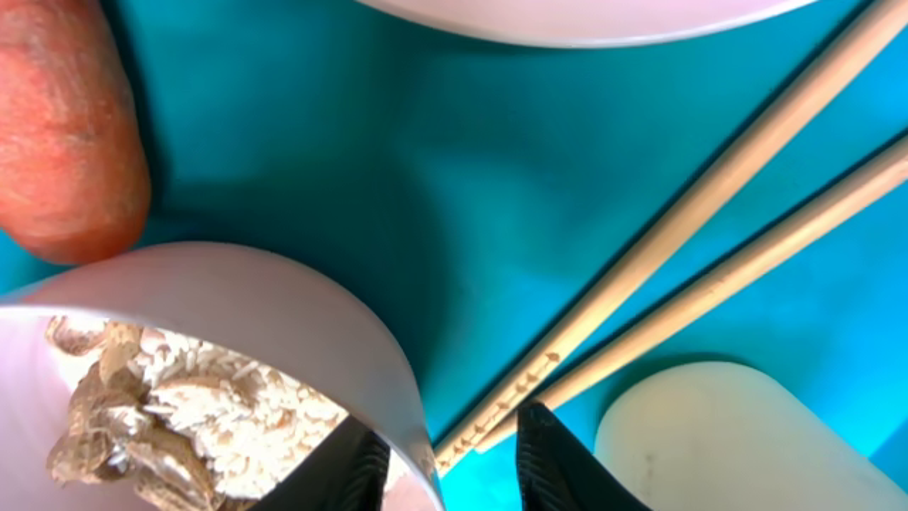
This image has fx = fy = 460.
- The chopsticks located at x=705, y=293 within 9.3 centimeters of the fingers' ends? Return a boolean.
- True
